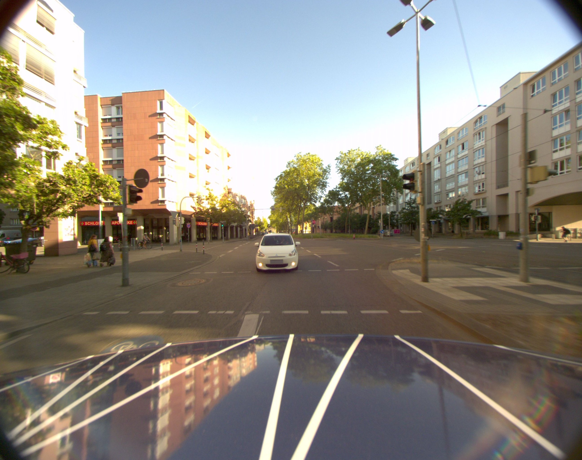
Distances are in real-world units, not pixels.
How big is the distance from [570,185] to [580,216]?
832cm

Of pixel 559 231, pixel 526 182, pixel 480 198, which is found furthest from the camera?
pixel 480 198

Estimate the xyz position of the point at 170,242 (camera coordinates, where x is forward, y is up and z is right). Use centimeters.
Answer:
(3547, -173, -2108)

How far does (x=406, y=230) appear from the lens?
6097cm

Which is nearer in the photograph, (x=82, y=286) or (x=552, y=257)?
(x=82, y=286)

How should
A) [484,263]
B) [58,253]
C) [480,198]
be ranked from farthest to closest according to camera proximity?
[480,198] > [58,253] > [484,263]

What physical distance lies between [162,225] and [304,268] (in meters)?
40.6

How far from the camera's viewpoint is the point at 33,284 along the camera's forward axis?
7.62m

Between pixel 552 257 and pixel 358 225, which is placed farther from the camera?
pixel 358 225

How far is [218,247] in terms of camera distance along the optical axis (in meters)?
22.1

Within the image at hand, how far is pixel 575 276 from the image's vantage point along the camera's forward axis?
669cm

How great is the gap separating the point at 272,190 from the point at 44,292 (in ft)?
177

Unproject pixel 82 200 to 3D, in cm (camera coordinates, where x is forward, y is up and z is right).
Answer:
(1068, 164, -1093)

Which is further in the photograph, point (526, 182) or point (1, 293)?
point (1, 293)

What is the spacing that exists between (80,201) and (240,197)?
49333 mm

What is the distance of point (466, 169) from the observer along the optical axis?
1457 inches

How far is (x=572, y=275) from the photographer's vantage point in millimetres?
6793

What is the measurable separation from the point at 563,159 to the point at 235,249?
3751 cm

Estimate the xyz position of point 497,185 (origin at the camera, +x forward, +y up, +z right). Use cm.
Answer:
(3115, 714, 3130)

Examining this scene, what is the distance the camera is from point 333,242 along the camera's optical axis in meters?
26.5

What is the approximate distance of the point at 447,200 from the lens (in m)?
42.1

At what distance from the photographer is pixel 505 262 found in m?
9.48

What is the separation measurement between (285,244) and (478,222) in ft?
149
